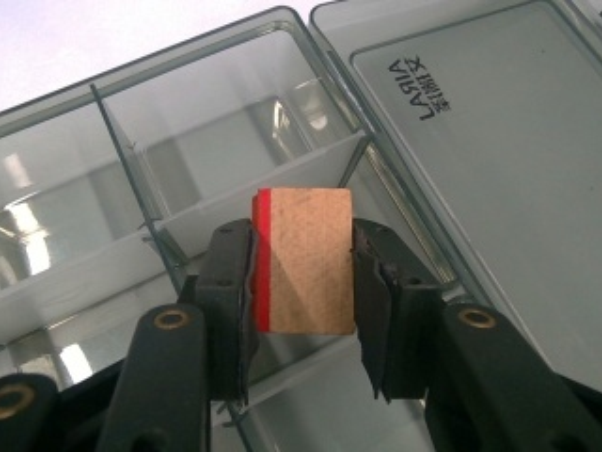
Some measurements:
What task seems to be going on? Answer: Moving a small block at a compartment box
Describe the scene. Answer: A black two-fingered gripper holds a small tan block with a red edge. Below it is a clear, greyish plastic box with dividers, and its lid is open to the right with dark printed text on it. The compartments in view look empty.
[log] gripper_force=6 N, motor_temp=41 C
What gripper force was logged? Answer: 6 N
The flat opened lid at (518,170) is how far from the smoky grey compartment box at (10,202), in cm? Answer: 18.6
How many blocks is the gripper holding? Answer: The gripper is holding one block.
